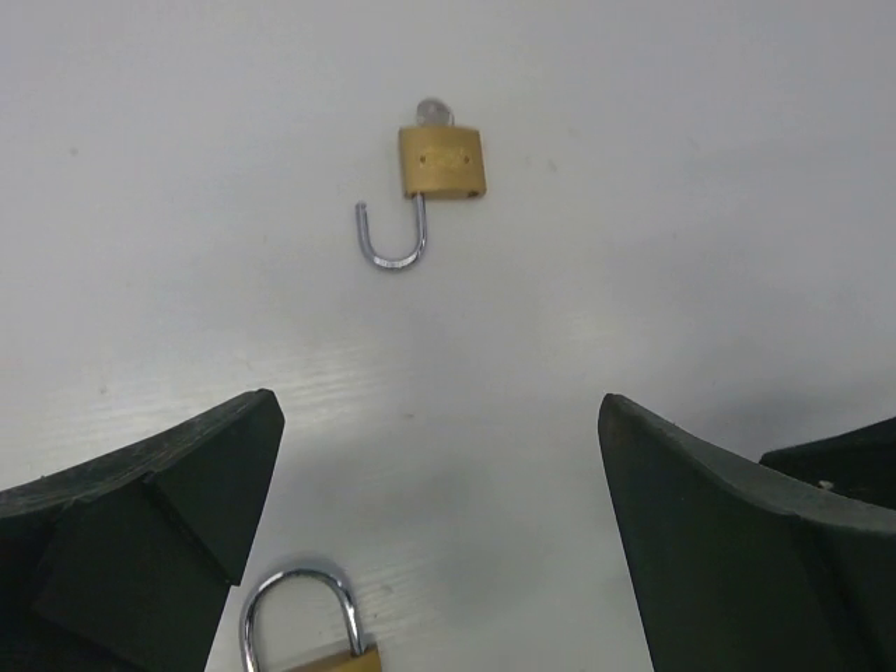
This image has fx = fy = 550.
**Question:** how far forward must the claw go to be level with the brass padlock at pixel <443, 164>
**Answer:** 7.6 inches

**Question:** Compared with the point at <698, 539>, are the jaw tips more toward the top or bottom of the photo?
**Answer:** top

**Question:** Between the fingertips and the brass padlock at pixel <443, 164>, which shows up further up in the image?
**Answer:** the brass padlock at pixel <443, 164>

